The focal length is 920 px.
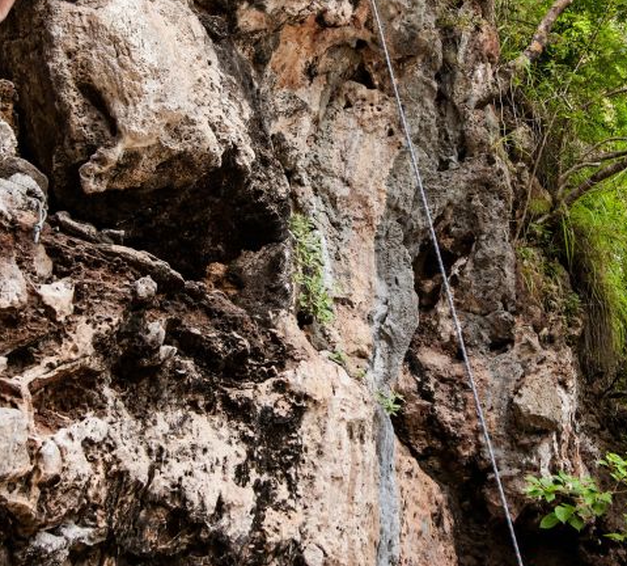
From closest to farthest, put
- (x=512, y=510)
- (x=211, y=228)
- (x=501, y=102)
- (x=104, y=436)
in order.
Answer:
1. (x=104, y=436)
2. (x=211, y=228)
3. (x=512, y=510)
4. (x=501, y=102)

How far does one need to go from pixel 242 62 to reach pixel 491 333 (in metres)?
2.50

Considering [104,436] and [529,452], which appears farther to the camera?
[529,452]

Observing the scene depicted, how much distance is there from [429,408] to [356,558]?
63.6 inches

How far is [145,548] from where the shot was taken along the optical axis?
3785 mm

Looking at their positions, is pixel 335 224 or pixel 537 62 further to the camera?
pixel 537 62

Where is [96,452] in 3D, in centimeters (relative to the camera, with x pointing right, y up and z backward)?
(-87, -68, -369)

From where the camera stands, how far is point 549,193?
25.8 feet

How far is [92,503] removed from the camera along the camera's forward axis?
3.63 meters

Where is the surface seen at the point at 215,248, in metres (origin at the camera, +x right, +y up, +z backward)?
(-0.52, 0.19, -4.93)

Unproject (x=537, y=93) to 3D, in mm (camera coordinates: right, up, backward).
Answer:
(1936, 1635, -7929)

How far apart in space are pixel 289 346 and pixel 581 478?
2246 mm

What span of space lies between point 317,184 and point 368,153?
50 centimetres

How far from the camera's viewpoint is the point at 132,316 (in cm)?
404

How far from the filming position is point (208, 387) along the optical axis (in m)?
4.26

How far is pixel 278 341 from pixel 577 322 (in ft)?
12.2

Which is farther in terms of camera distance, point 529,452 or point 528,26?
point 528,26

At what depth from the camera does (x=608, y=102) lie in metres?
8.42

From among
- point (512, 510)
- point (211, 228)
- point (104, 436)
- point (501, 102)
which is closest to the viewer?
point (104, 436)

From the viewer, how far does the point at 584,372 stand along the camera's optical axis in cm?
748

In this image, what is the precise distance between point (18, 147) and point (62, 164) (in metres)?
0.28

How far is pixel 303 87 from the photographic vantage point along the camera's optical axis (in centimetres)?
586

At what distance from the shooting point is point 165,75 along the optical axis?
4.48 meters
